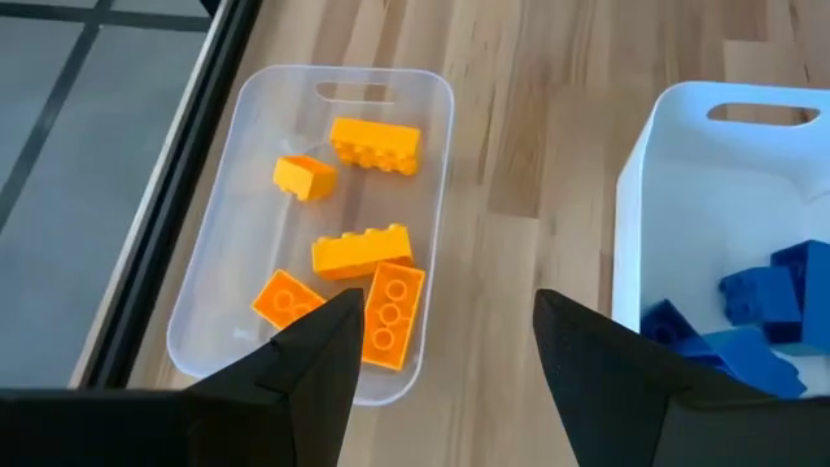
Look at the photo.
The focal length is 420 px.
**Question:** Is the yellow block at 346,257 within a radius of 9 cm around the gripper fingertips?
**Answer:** No

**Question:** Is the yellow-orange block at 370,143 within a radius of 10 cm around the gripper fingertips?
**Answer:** No

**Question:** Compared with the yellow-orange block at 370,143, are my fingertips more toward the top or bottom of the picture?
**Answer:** Bottom

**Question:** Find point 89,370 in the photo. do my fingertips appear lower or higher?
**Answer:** Higher

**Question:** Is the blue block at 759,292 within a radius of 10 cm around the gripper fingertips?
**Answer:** No

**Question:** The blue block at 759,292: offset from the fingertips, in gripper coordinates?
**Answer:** Right: 18.8 cm, down: 5.7 cm and forward: 12.0 cm

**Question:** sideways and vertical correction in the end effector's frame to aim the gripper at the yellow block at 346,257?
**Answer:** Left: 5.8 cm and down: 5.2 cm

